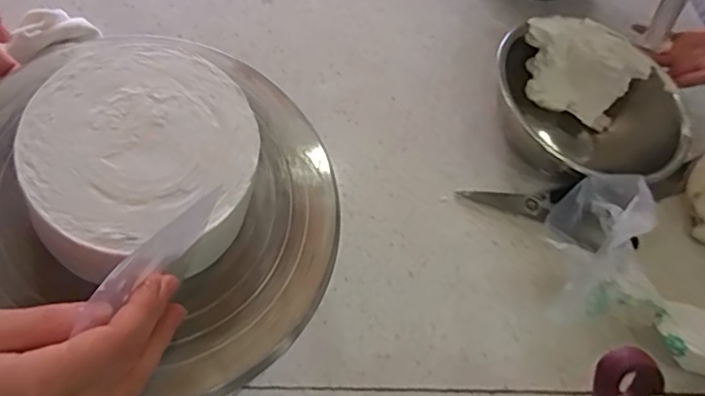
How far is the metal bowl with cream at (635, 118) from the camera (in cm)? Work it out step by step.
Edges: (497, 77), (689, 145)
Actual span ≈ 23.3 cm
Apparent span = √((689 - 497)² + (145 - 77)²) = 204 px
Focal length ≈ 590 px
Depth = focal length × actual span / apparent span = 590 × 23.3 / 204 = 67.4 cm
